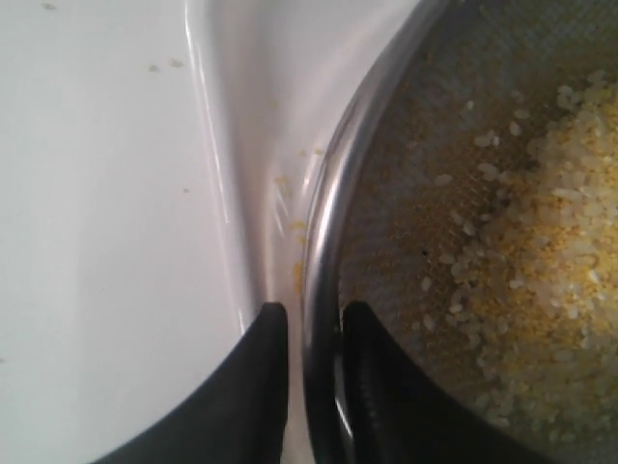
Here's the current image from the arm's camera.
[INFO] gripper translation to the white tray at column 250, row 116 (mm; count right and down and forward as positive): (-17, -50, +29)
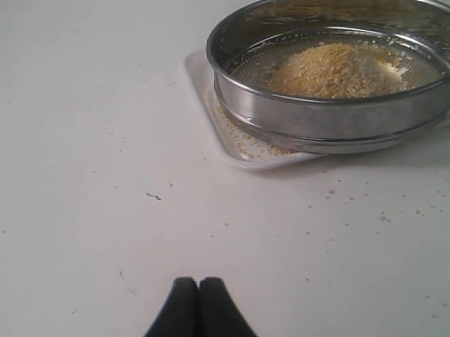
[INFO] gripper translation to the sieve (mm; count right and down and forward as positive): (+92, -24, +186)
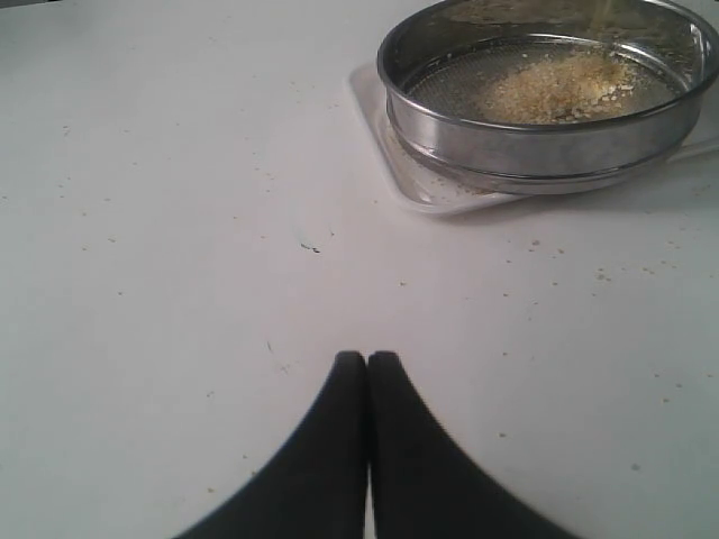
[INFO] gripper translation to the sieve at column 539, row 139 (mm; use signs: + is right and down and forward): (+92, -22, +187)
